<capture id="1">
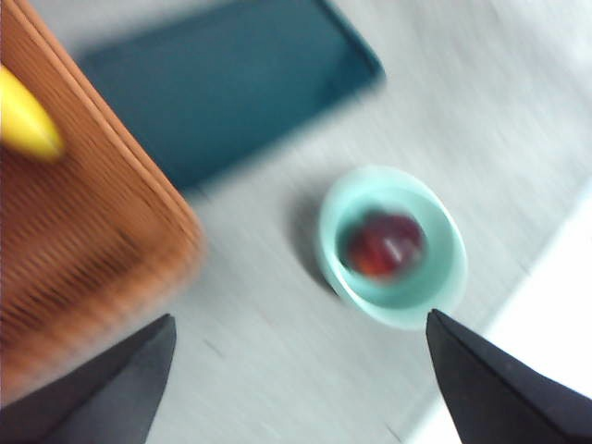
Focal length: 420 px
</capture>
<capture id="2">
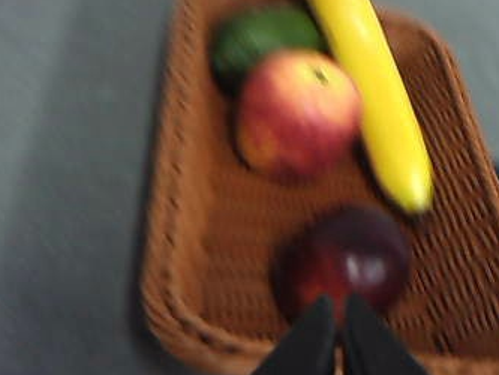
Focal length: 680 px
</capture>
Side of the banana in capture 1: left.
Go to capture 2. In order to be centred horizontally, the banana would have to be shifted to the left.
